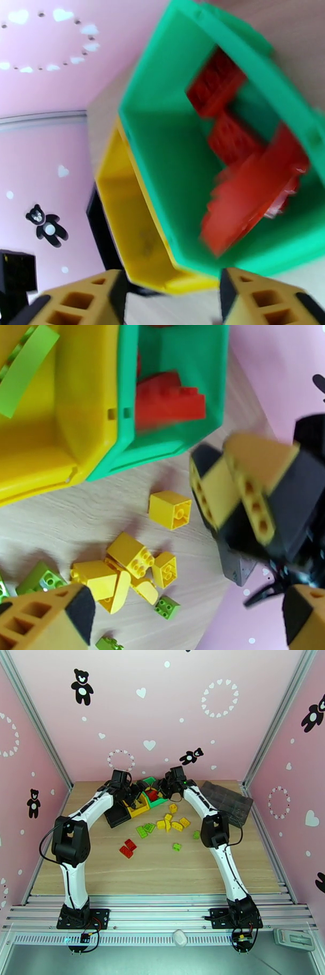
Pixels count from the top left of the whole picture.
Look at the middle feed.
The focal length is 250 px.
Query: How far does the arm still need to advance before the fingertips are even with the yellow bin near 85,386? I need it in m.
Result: about 0.087 m
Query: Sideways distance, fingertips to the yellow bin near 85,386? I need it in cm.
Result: left 6.3 cm
